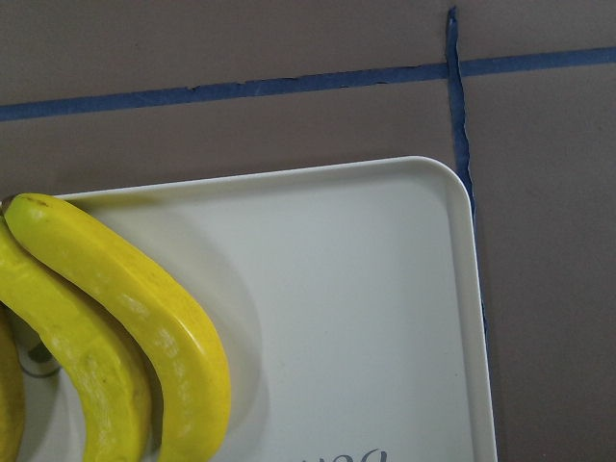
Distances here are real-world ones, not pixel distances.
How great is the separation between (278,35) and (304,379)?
0.218 metres

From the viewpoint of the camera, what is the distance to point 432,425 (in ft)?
0.937

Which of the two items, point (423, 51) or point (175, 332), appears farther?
point (423, 51)

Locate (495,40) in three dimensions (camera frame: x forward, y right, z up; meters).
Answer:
(0.285, 0.119, 0.123)

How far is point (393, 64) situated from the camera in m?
0.283

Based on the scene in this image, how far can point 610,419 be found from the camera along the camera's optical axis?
0.954 ft

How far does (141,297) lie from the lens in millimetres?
243

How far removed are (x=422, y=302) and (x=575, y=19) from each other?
0.678 feet

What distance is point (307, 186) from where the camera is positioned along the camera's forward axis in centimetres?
28.2

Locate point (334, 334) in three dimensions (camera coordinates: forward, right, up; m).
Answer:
(0.284, 0.017, -0.064)

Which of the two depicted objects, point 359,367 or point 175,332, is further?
point 359,367

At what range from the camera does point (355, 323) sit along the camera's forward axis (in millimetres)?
284

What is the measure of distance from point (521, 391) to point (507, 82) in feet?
0.652

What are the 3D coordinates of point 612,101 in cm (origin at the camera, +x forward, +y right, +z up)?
(28.7, 19.6, 8.5)

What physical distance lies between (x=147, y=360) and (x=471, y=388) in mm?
202

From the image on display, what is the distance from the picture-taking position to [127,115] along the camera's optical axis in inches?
11.03

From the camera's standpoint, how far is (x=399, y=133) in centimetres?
28.4

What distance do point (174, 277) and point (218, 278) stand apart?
0.027 metres

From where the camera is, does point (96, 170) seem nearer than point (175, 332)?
No

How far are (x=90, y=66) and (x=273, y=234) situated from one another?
0.155 meters

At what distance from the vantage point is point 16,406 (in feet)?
0.891
